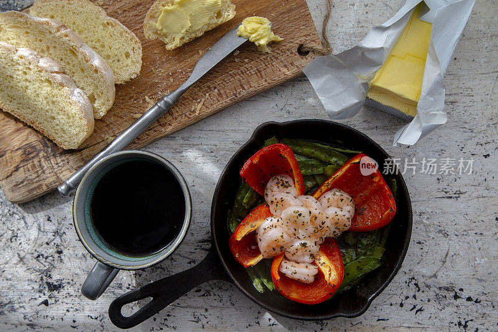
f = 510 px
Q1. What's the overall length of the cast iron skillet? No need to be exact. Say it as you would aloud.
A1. twenty-seven centimetres

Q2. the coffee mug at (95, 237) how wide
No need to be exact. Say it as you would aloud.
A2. eight centimetres

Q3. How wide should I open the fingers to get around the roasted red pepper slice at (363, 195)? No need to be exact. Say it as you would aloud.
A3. five centimetres

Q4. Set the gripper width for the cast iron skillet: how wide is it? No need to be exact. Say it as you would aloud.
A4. fifteen centimetres

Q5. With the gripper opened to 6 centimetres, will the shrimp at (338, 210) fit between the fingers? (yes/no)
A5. yes

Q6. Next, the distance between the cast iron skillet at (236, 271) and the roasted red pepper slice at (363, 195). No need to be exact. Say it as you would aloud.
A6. twelve centimetres

